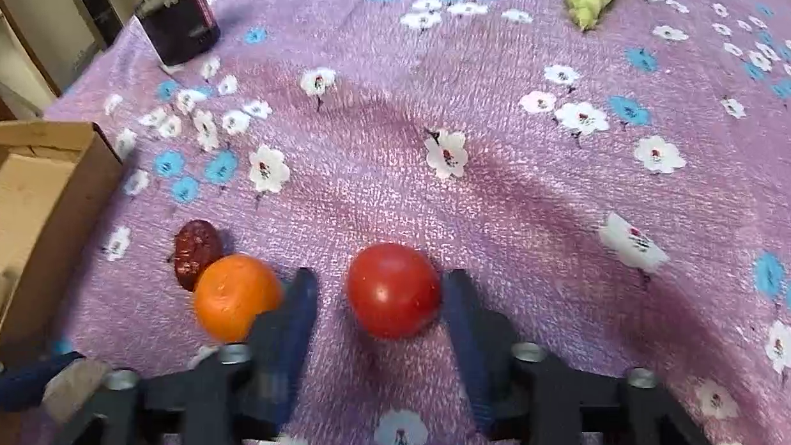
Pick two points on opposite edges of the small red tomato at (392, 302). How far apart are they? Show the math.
Physical size ≈ 3.1 cm
Edges: (392, 243), (392, 340)
Size in pixels = 340 - 243 = 97 px
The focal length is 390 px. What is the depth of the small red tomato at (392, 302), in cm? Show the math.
Depth = focal length × physical size / size in pixels = 390 × 3.1 / 97 = 12.5 cm
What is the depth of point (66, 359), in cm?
11.9
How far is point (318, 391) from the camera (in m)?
0.12
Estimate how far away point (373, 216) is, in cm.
15.7
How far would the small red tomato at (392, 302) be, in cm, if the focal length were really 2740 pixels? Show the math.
Depth = focal length × physical size / size in pixels = 2740 × 3.1 / 97 = 87.6 cm
